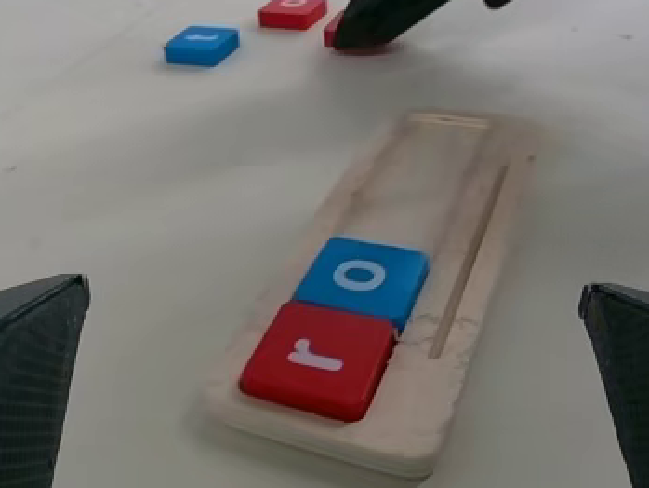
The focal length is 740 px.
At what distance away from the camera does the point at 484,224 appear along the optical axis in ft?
0.77

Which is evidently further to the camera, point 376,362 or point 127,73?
point 127,73

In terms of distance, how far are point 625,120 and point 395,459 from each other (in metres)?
0.19

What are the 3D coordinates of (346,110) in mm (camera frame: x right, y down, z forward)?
(10, -59, 327)

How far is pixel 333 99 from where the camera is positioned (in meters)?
0.34

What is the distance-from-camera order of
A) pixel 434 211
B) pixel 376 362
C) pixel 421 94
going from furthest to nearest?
pixel 421 94
pixel 434 211
pixel 376 362

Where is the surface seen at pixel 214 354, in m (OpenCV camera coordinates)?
(-0.031, 0.031, 0.207)

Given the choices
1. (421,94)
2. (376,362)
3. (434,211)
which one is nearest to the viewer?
(376,362)

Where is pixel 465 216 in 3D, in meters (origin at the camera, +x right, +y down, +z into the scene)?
(0.045, -0.009, 0.239)

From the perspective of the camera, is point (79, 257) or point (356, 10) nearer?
point (79, 257)

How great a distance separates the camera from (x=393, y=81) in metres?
0.35

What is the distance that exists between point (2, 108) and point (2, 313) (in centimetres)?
31.7

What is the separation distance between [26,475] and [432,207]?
7.24 inches

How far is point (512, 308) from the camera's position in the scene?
0.22 metres

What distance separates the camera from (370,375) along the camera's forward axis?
0.561 feet

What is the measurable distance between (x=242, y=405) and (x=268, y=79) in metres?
0.22

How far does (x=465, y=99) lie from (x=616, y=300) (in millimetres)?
238

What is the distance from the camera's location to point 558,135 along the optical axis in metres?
0.29

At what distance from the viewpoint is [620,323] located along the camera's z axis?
0.10 m

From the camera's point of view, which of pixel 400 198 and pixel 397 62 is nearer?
pixel 400 198

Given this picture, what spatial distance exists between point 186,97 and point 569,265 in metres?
0.20

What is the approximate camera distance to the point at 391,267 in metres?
0.20

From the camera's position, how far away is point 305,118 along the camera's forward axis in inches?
12.82
